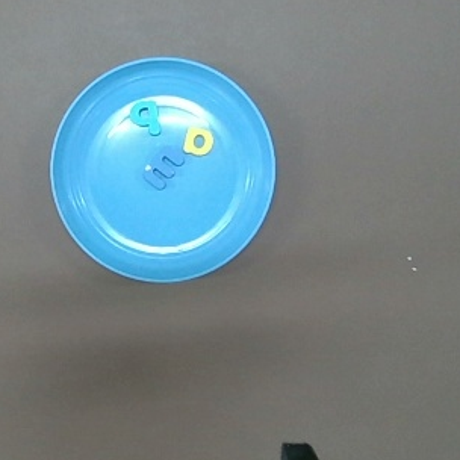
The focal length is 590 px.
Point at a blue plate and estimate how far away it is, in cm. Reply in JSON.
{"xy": [164, 164], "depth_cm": 53.1}
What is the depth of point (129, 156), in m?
0.53
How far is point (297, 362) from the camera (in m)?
0.57
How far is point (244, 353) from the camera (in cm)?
56.6
